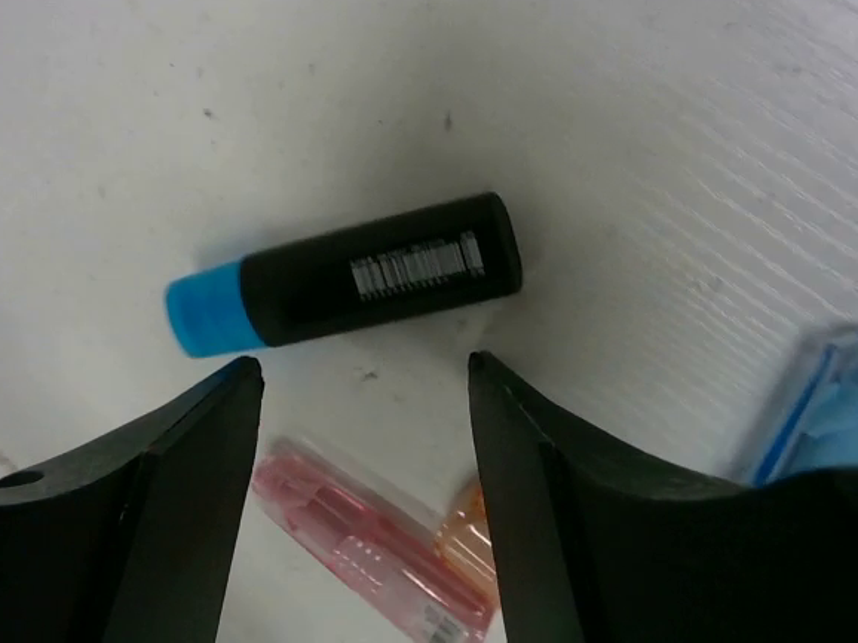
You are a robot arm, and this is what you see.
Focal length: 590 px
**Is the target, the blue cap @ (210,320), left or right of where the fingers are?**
Left for the blue cap @ (210,320).

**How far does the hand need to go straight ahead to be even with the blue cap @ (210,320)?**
Roughly 0.019 m ahead of the tips.

